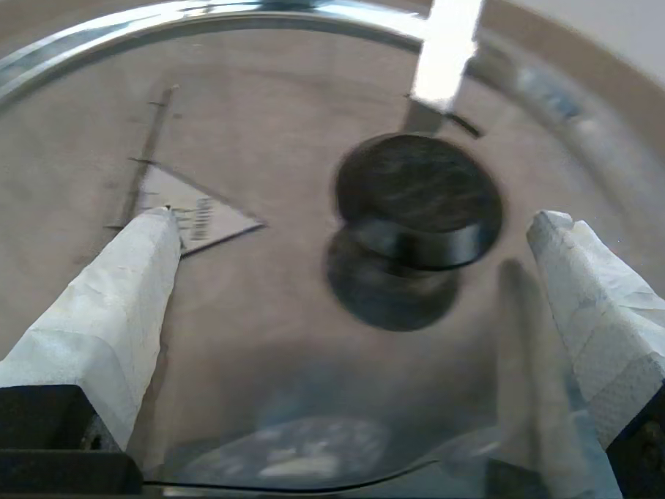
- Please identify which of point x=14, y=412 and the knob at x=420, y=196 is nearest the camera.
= point x=14, y=412
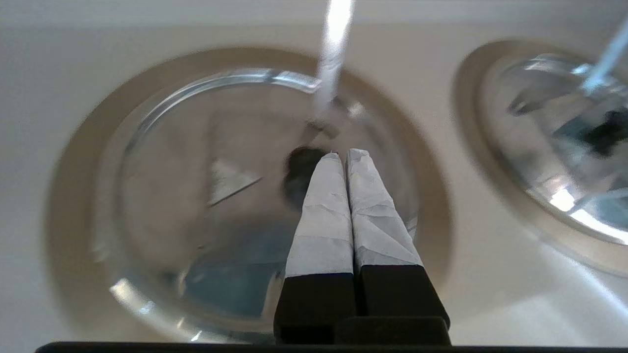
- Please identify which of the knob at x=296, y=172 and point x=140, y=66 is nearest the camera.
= knob at x=296, y=172
